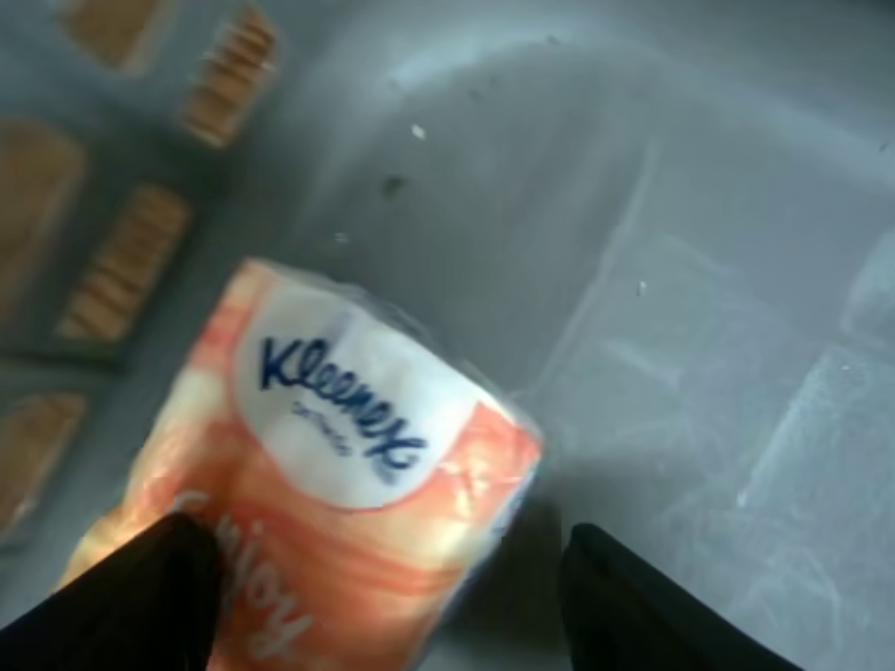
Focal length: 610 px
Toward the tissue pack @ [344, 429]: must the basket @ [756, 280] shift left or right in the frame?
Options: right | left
left
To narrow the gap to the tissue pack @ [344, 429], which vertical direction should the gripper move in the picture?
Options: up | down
up
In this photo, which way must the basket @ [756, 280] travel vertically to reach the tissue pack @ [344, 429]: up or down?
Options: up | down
down
